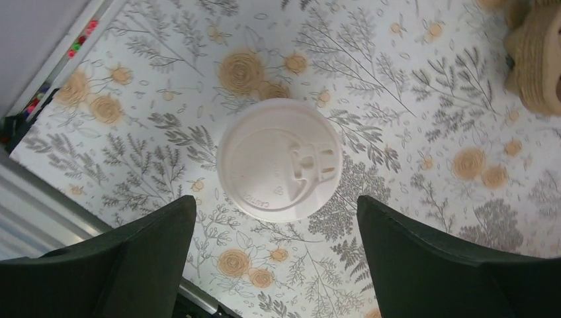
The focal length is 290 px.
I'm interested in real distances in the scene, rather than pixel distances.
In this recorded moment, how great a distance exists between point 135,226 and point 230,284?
0.285 meters

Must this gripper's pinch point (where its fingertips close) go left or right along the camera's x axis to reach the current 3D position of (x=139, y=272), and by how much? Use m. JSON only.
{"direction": "left", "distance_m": 0.043}

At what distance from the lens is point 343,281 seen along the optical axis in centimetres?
36.5

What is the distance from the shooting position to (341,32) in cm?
28.3

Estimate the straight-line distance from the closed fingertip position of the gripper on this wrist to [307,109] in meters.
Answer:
0.066

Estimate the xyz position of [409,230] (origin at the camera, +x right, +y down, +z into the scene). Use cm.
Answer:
(4.2, 2.3, 9.5)

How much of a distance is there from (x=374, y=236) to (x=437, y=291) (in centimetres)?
4.8

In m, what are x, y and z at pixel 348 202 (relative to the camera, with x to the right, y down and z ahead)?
(0.079, 0.047, 0.335)

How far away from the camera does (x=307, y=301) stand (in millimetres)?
369

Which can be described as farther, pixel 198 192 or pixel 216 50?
pixel 198 192

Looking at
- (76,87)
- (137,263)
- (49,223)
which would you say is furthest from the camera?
(49,223)

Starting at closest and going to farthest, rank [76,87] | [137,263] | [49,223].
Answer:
[137,263], [76,87], [49,223]

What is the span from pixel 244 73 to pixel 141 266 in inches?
9.10

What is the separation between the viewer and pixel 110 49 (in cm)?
27.1

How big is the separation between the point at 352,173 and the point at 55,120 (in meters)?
0.318

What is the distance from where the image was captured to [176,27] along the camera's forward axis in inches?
10.65

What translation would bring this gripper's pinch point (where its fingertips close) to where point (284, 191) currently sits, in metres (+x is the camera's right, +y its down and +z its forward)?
(0.004, 0.002, 0.046)

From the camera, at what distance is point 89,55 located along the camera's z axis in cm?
27.1

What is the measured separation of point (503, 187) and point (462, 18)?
8.16 inches

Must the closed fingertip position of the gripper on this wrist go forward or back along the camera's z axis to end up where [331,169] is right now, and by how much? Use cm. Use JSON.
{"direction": "forward", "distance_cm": 4.3}

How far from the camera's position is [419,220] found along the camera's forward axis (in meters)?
0.349

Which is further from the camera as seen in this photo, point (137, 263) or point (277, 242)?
point (277, 242)

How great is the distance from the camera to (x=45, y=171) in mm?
298

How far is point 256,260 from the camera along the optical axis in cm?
34.7

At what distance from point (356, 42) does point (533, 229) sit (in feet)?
1.102

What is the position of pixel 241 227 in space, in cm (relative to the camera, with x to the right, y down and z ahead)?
(-4.8, 7.7, 33.3)

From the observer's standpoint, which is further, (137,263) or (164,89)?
(164,89)
